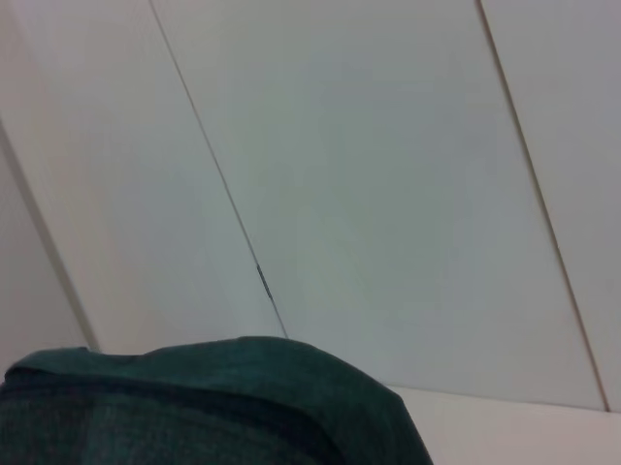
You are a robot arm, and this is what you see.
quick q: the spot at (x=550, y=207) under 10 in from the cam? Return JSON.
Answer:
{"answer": false}
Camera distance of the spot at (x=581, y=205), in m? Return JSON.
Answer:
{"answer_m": 0.386}
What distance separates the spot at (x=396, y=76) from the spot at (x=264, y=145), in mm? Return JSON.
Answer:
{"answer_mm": 185}
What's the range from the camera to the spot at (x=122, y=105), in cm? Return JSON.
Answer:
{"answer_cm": 75.6}
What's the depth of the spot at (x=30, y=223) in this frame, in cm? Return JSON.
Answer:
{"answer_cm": 121.0}
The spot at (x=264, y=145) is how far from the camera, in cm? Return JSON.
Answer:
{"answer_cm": 59.0}
